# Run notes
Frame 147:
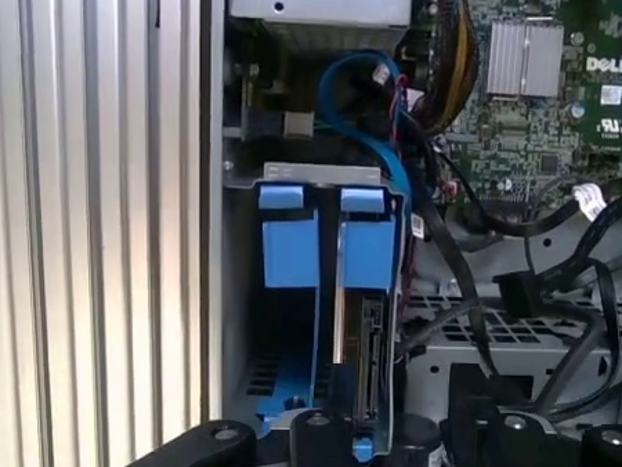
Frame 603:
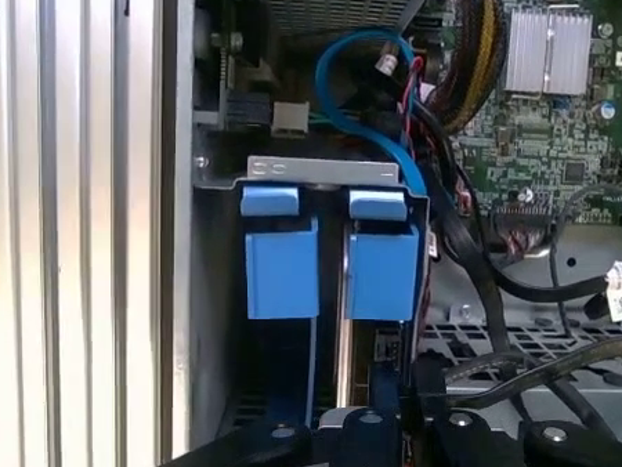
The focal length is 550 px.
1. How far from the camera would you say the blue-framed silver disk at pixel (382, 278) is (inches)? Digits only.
6.4
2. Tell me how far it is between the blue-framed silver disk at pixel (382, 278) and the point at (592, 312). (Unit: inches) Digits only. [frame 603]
7.4
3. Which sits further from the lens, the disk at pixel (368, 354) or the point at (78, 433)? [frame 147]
point at (78, 433)
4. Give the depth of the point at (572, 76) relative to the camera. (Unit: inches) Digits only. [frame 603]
10.7
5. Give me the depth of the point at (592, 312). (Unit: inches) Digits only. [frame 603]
11.5
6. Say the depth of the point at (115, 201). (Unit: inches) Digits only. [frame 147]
14.6
